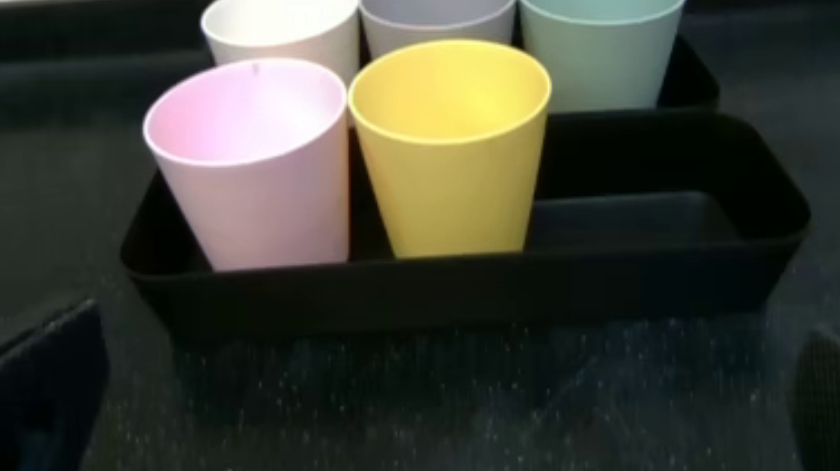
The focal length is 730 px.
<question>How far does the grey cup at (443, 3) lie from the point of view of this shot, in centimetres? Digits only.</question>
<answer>38.8</answer>
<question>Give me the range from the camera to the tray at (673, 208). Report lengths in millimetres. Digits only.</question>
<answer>346</answer>
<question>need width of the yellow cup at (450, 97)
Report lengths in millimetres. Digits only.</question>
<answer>66</answer>
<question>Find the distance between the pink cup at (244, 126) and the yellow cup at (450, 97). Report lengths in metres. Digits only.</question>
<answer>0.090</answer>
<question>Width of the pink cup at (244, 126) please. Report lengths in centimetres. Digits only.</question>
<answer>6.8</answer>
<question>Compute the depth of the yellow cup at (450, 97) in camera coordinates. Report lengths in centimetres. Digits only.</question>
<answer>31.8</answer>
